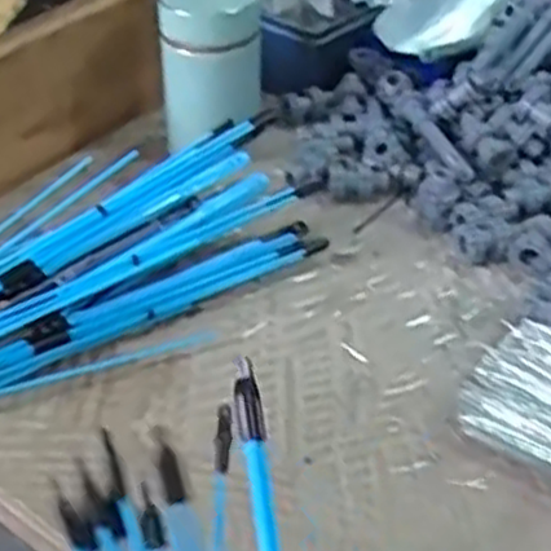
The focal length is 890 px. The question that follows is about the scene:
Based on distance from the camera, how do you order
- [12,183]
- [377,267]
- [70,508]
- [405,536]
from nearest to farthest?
[70,508] < [405,536] < [377,267] < [12,183]

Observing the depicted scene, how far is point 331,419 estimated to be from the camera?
0.445m

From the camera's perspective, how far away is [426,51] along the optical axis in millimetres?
625

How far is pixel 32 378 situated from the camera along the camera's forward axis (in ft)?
1.487

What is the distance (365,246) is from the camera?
0.549m

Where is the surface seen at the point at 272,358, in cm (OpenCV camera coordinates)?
(-0.2, 4.4, 47.2)

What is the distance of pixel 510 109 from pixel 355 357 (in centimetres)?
21.5

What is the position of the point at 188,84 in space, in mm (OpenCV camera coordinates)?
(-59, -128, 597)

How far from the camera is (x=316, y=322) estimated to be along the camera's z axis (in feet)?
1.638

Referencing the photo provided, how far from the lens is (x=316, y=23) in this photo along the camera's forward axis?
70.5 centimetres

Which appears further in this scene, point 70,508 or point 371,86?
point 371,86

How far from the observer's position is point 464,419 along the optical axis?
435 millimetres

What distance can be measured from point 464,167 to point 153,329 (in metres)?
0.224

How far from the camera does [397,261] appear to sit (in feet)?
1.774

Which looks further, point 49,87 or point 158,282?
point 49,87

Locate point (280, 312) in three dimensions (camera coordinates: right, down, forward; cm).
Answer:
(0.2, 2.1, 50.2)

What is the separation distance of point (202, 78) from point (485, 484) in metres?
0.320

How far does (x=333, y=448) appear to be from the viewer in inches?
16.93

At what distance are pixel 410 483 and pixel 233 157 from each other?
0.211m

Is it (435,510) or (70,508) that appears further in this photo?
(435,510)

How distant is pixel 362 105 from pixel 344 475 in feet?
1.013

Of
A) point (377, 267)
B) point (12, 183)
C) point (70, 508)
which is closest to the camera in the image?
point (70, 508)

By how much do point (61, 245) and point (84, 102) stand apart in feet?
0.601
